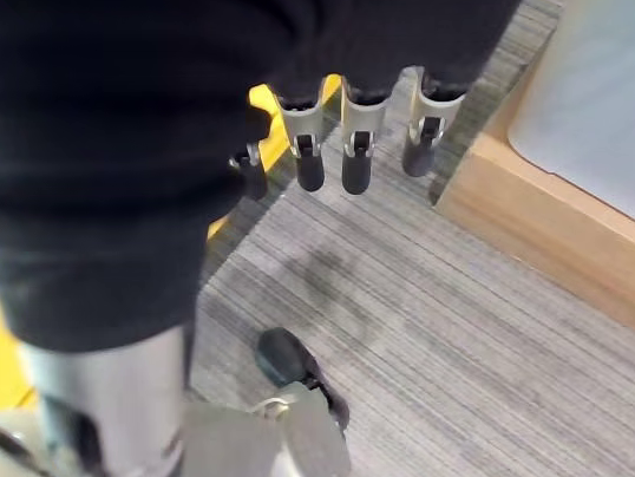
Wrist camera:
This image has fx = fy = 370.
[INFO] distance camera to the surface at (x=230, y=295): 0.60 metres
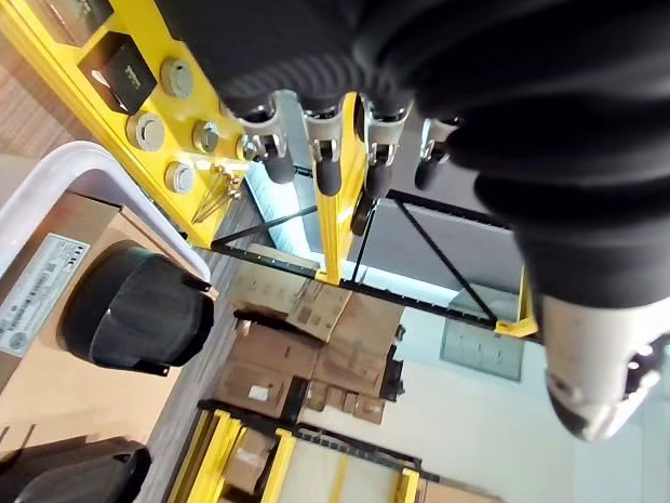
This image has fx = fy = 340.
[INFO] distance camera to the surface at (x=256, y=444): 1.75 metres
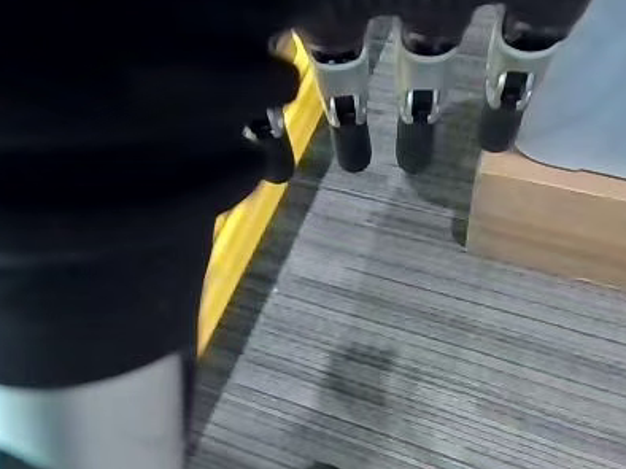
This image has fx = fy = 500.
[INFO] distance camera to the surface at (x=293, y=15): 0.06 metres
